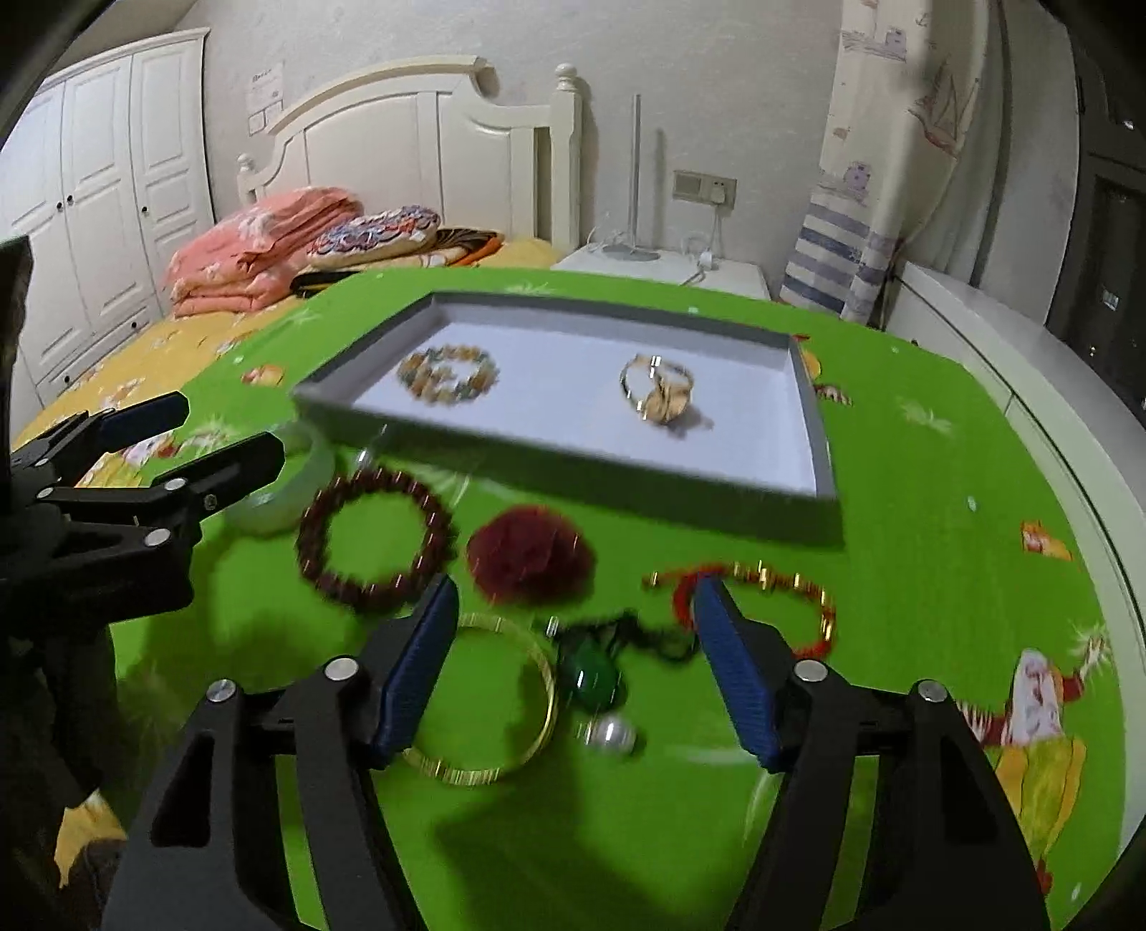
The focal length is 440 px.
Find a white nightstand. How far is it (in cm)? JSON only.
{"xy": [742, 279], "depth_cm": 95.2}
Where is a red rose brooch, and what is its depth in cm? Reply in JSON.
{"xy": [531, 557], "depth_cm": 15.9}
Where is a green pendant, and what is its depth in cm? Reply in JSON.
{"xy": [586, 674], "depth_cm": 13.7}
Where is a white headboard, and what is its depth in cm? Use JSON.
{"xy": [412, 130], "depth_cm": 102.0}
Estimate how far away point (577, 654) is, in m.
0.144
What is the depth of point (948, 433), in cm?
25.3
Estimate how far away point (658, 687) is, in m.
0.139
